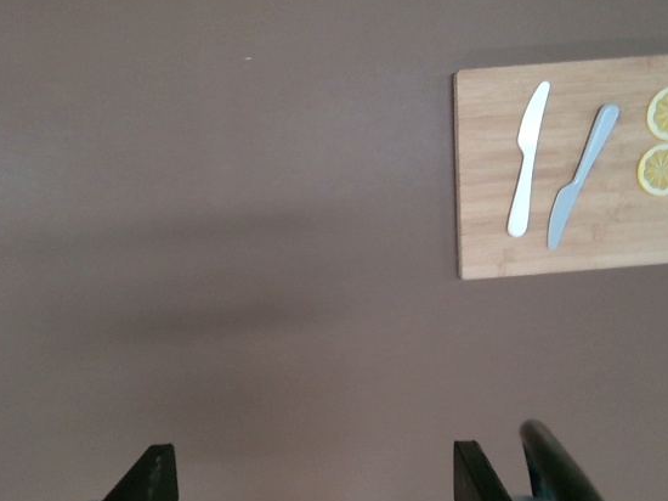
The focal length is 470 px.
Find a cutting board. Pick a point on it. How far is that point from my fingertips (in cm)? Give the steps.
Where the fingertips would meet: pixel (314, 449), depth ~ 16.4 cm
Cutting board: pixel (618, 226), depth ~ 55.9 cm
Forward = object depth - fingertip depth = 55.9 - 16.4 = 39.5 cm
Right of the fingertips ~ 33.8 cm
Down from the fingertips ~ -12.1 cm
Straight-line distance = sqrt(forward**2 + right**2 + down**2) = sqrt(39.5**2 + 33.8**2 + (-12.1)**2) = 53.4 cm
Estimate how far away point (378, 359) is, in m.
0.595
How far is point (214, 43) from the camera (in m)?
0.509
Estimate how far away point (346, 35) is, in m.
0.511
